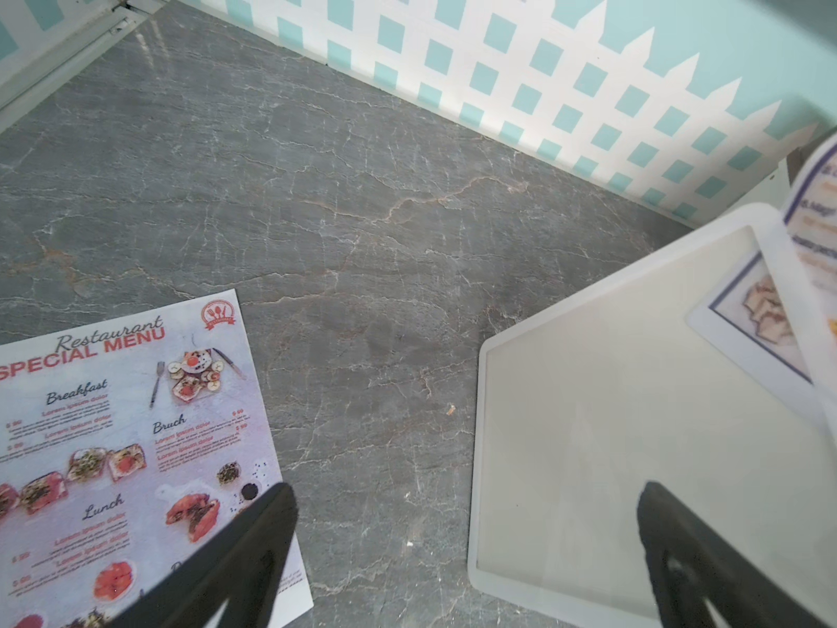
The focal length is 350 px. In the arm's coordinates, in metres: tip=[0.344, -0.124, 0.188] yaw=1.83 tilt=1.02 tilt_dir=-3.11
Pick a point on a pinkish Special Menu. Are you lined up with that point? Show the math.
Pinkish Special Menu: pixel (122, 448)
Spot straight below the gripper: (374, 512)
Offset right in the image ≈ -0.155 m
Offset up in the image ≈ 0.032 m
Image right, in the arm's axes = (cos(yaw), sin(yaw)) = (cos(1.83), sin(1.83)) = (-0.256, 0.967)
Image up, in the arm's axes = (-sin(yaw), cos(yaw)) = (-0.967, -0.256)
Move = offset right · image right + offset up · image up = -0.155 · (-0.256, 0.967) + 0.032 · (-0.967, -0.256) = (0.009, -0.158) m
Target = tip + move = (0.344, -0.124) + (0.009, -0.158) = (0.353, -0.282) m
Length of the move = √(0.009² + (-0.158)²) = 0.158 m
Lined up (within 0.02 m)? 0.158 ≥ 0.02, so no
